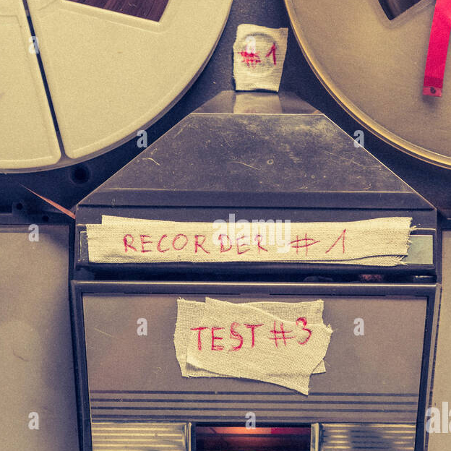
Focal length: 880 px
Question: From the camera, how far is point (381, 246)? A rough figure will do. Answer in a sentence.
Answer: It's 267 millimetres away.

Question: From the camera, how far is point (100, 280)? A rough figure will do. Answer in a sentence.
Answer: It's 268 millimetres away.

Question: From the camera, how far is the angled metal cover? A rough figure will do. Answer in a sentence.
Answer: It's 269 millimetres away.

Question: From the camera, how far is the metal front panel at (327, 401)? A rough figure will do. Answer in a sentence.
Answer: It's 276 millimetres away.

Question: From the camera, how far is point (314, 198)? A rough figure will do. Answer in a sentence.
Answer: It's 269 millimetres away.

